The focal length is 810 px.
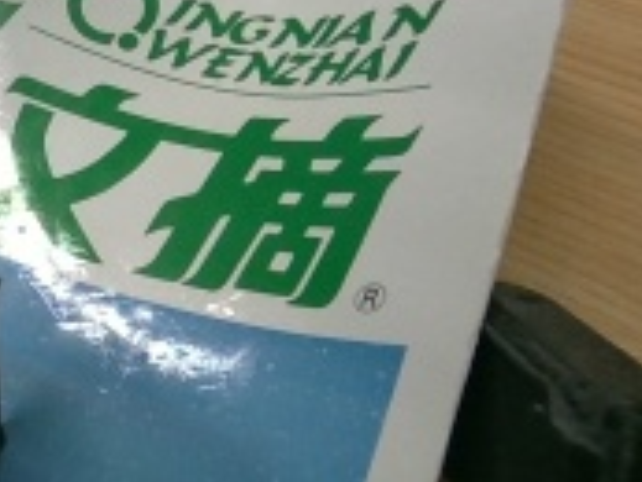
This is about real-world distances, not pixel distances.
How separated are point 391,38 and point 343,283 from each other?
0.148 ft

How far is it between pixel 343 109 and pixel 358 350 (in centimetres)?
4.7

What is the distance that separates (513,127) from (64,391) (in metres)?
0.067

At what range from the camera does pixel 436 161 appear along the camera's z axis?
124 mm

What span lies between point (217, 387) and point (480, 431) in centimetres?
4.0

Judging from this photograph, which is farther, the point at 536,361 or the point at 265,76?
the point at 265,76

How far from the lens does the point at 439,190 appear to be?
0.397 ft

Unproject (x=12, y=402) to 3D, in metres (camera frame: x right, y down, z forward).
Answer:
(-0.039, 0.021, 0.097)

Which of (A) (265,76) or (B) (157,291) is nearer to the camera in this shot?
(B) (157,291)

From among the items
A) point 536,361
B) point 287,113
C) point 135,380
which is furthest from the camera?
point 287,113

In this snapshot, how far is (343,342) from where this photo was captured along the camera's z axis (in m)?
0.112

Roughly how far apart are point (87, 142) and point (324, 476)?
7.2cm

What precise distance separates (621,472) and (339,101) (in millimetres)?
80

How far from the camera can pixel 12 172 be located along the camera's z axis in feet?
0.447

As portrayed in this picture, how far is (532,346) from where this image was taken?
84mm

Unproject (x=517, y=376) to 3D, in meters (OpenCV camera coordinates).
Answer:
(0.018, 0.013, 0.083)

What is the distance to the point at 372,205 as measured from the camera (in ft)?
0.403

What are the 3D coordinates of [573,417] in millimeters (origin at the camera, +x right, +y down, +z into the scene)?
(22, 16, 76)

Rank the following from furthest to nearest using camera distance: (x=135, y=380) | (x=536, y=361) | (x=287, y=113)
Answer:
(x=287, y=113), (x=135, y=380), (x=536, y=361)

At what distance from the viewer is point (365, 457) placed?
0.307ft

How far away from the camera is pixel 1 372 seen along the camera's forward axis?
102mm

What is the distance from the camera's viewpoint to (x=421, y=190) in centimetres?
12.2

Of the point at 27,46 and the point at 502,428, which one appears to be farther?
the point at 27,46
